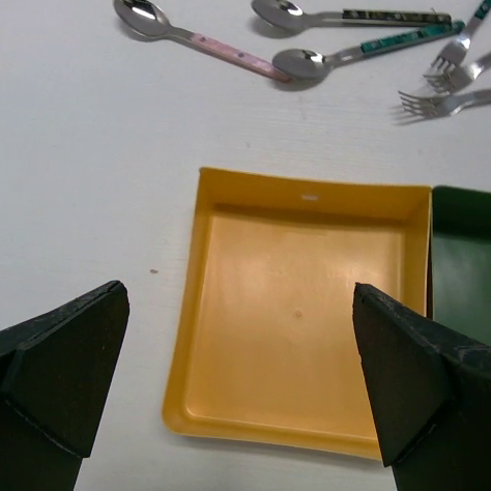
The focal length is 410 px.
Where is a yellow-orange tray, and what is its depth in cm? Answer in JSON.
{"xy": [266, 371], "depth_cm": 33.6}
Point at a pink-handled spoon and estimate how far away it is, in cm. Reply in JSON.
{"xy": [140, 13], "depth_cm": 42.9}
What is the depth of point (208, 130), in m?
0.41
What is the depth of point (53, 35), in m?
0.46
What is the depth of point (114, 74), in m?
0.43
